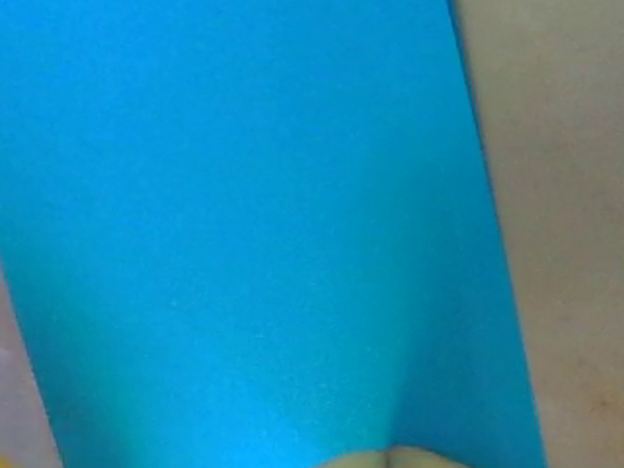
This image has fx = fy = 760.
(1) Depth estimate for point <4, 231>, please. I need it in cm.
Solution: About 14.5 centimetres
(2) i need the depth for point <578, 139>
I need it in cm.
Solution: About 6.9 centimetres
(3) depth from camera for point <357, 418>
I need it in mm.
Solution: About 97 millimetres
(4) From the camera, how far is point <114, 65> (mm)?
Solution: About 111 millimetres
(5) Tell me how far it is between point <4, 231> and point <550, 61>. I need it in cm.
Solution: About 11.1 centimetres
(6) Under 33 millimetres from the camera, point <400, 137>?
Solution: No
